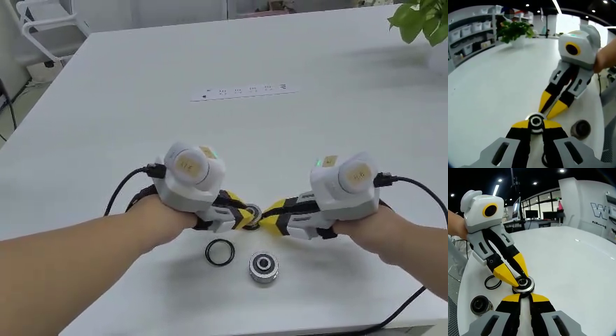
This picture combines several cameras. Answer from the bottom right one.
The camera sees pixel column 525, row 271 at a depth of 13.4 cm.
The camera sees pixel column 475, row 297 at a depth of 8.4 cm.
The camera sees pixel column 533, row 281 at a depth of 12.9 cm.
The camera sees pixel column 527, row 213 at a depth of 223.8 cm.
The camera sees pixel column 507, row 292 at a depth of 12.3 cm.
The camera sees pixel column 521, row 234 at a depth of 53.6 cm.
